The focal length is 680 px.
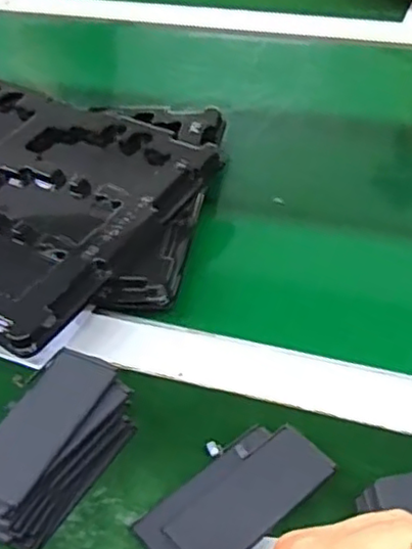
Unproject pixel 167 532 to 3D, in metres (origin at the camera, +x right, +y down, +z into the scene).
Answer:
(-0.022, 0.145, 0.369)

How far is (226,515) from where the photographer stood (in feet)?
1.22

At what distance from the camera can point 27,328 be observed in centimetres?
45.6

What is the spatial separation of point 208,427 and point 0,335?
15.2 centimetres

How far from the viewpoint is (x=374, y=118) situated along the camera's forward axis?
63.6 cm

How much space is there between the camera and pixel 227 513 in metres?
0.37

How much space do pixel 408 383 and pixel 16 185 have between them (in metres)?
0.35

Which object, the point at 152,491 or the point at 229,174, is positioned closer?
the point at 152,491

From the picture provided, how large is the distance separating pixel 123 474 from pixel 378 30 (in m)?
0.55

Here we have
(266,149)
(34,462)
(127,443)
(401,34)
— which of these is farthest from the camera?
(401,34)

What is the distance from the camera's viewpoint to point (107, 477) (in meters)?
0.41

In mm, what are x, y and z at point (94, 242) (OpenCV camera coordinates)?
(-78, -20, 502)

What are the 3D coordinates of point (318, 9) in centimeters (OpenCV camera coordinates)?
(12.7, -28.7, 79.6)

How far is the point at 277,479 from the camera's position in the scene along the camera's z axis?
1.247ft

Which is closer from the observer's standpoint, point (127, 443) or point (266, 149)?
point (127, 443)

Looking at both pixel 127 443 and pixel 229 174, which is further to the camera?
pixel 229 174

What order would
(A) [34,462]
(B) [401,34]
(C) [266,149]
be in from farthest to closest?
(B) [401,34]
(C) [266,149]
(A) [34,462]

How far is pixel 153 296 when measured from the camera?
1.622 feet

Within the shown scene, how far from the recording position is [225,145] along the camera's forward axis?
2.087 ft

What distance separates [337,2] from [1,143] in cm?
41.7

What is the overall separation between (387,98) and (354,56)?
79 mm

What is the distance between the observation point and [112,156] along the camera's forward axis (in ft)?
1.94

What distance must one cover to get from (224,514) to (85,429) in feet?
0.30
